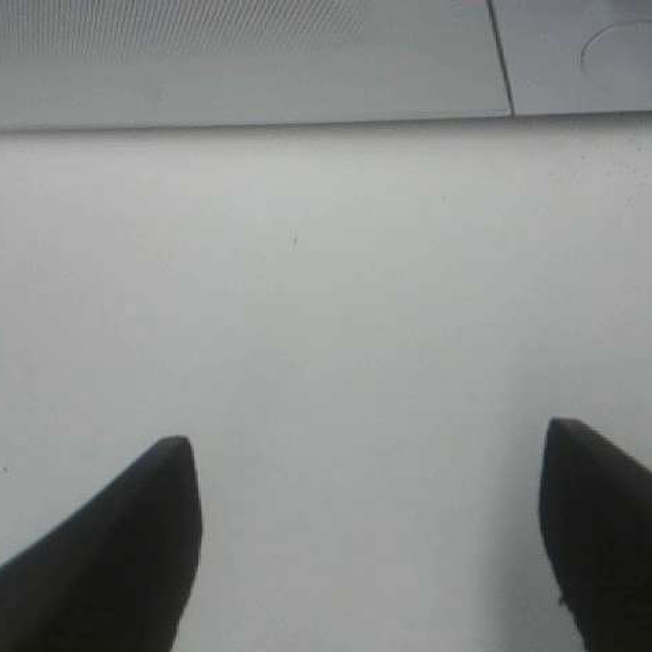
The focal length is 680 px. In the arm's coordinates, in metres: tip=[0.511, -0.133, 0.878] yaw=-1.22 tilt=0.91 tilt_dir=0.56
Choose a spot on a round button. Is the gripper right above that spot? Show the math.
Round button: at (635, 53)
Going straight down, the gripper lands at: (437, 570)
Gap right in the picture ≈ 0.082 m
Gap up in the picture ≈ 0.149 m
Picture right, in the arm's axes = (cos(yaw), sin(yaw)) = (cos(-1.22), sin(-1.22)) = (0.344, -0.939)
Picture up, in the arm's axes = (-sin(yaw), cos(yaw)) = (0.939, 0.344)
Move = gap right · picture right + gap up · picture up = 0.082 · (0.344, -0.939) + 0.149 · (0.939, 0.344) = (0.168, -0.026) m
New position = tip + move = (0.511, -0.133) + (0.168, -0.026) = (0.679, -0.159) m
Length of the move = √(0.168² + (-0.026)²) = 0.170 m
Lined up (within 0.02 m)? 0.170 ≥ 0.02, so no
